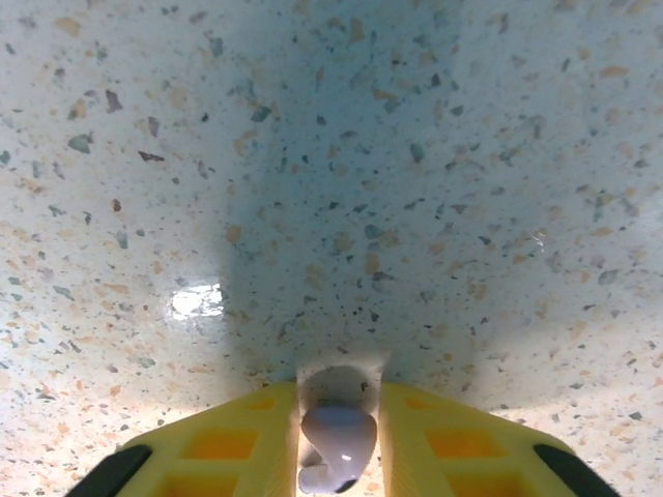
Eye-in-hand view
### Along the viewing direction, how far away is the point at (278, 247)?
76mm

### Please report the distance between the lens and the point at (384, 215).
72mm

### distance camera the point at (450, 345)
84mm

